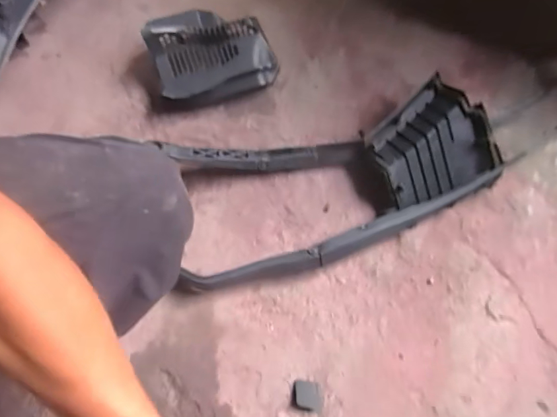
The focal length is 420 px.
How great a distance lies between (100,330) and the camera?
31.4 centimetres

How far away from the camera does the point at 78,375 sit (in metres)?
0.295

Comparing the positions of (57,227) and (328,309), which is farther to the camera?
(328,309)

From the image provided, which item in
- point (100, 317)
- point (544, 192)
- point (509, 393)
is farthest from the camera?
point (544, 192)

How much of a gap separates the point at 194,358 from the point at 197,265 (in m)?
0.130

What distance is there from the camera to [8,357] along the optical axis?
11.14 inches

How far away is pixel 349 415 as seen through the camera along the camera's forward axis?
1.866 ft

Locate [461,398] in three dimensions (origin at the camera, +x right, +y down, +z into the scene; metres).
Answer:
(0.252, 0.262, 0.576)

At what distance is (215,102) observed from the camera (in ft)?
2.249

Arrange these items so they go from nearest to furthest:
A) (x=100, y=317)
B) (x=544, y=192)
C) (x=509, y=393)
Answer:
(x=100, y=317) → (x=509, y=393) → (x=544, y=192)

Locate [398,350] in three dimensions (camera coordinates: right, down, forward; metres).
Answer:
(0.170, 0.201, 0.593)

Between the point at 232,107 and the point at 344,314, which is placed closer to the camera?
the point at 344,314

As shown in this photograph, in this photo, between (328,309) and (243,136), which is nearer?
(328,309)

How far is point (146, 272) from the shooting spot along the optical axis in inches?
15.42

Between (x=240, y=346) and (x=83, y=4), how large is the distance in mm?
632

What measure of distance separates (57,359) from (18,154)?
0.178 meters

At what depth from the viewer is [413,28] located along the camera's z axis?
0.743 meters

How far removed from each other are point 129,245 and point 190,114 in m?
0.362

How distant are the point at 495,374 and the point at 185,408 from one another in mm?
431

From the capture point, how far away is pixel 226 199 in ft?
2.124

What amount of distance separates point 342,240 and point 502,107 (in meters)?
0.357

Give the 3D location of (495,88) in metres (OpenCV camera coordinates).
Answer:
(0.365, -0.201, 0.703)

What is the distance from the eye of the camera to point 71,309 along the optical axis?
29.8cm
